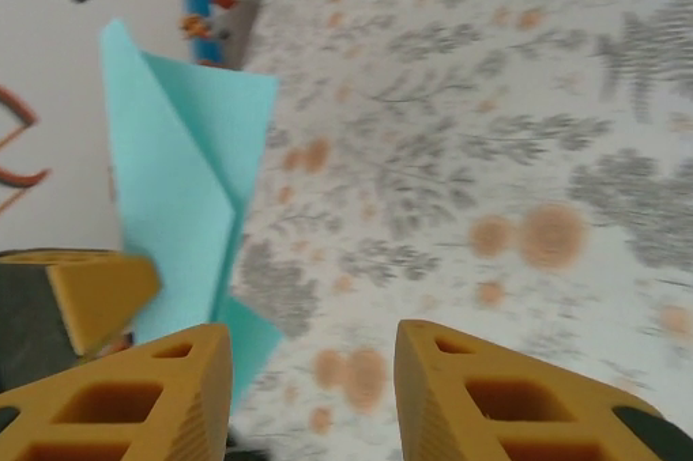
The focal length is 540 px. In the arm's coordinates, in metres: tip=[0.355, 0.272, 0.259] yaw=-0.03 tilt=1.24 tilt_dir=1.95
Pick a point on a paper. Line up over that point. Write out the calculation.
Paper: pixel (187, 121)
Spot straight below the gripper: right of the image
Gap right in the image ≈ -0.097 m
Gap up in the image ≈ 0.114 m
Image right, in the arm's axes = (cos(yaw), sin(yaw)) = (cos(-0.03), sin(-0.03)) = (1.000, -0.030)
Image up, in the arm's axes = (-sin(yaw), cos(yaw)) = (0.030, 1.000)
Move = gap right × image right + gap up × image up = -0.097 × (1.000, -0.030) + 0.114 × (0.030, 1.000) = (-0.094, 0.117) m
Goal = tip + move = (0.355, 0.272) + (-0.094, 0.117) = (0.261, 0.389) m
Length of the move = √((-0.094)² + 0.117²) = 0.150 m
Lined up before moving (within 0.02 m)? 0.150 ≥ 0.02, so no
